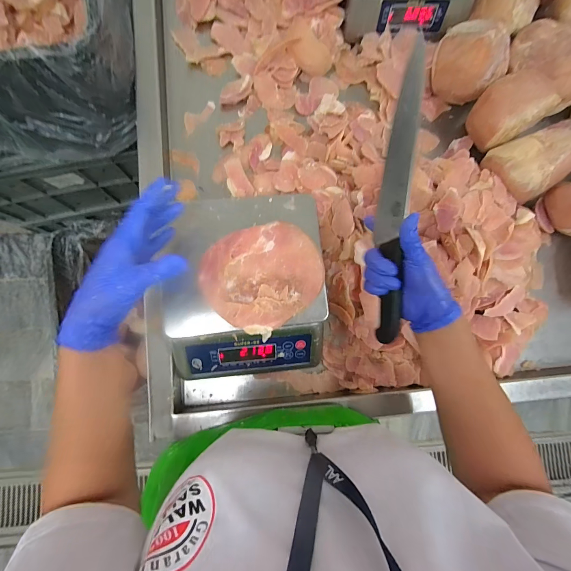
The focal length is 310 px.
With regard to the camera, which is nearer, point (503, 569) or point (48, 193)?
point (503, 569)

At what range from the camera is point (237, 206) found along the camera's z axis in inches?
17.09

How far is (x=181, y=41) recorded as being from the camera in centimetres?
56.6

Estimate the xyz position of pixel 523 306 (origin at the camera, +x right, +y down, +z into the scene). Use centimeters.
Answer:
(40.6, 3.6, 52.9)

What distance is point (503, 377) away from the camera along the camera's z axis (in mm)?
507

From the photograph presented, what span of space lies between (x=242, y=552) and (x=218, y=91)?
0.646 meters

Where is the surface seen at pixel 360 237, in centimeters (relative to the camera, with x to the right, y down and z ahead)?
(12.4, -7.9, 51.3)

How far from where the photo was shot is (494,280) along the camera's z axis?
515 millimetres

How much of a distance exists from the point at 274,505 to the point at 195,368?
0.275 m

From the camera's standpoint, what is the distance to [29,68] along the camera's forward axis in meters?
0.405

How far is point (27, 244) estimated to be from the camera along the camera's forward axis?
128.0 centimetres

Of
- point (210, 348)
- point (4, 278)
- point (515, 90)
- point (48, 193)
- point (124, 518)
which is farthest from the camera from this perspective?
point (4, 278)

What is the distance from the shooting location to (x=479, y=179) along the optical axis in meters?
0.511

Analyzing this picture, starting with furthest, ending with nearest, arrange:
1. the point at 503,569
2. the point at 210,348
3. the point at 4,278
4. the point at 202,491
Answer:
the point at 4,278 > the point at 210,348 > the point at 202,491 > the point at 503,569

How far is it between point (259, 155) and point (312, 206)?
183mm

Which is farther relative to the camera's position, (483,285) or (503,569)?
(483,285)

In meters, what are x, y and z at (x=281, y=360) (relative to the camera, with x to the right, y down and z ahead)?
(-0.007, 0.116, 0.478)

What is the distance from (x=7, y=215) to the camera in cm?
78.2

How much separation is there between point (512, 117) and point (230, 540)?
26.81 inches

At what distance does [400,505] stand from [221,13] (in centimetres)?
76.5

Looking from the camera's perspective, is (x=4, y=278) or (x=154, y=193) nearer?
(x=154, y=193)

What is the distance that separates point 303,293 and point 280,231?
0.076 metres

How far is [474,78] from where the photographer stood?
529 mm
